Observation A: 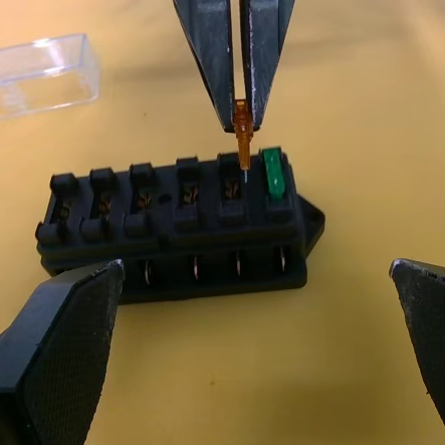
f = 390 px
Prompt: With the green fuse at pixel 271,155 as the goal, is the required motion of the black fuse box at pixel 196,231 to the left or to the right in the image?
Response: right

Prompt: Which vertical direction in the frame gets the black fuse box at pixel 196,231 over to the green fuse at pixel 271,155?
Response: up

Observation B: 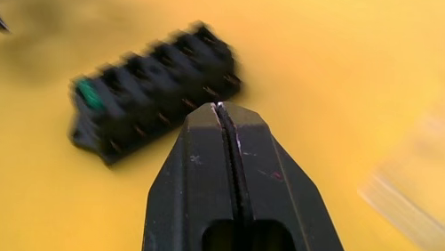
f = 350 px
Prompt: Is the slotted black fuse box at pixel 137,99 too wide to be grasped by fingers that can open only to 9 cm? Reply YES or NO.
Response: NO.

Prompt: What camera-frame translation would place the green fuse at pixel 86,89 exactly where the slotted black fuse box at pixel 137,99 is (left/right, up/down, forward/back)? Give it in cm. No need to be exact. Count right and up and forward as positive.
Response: (3, -1, 0)

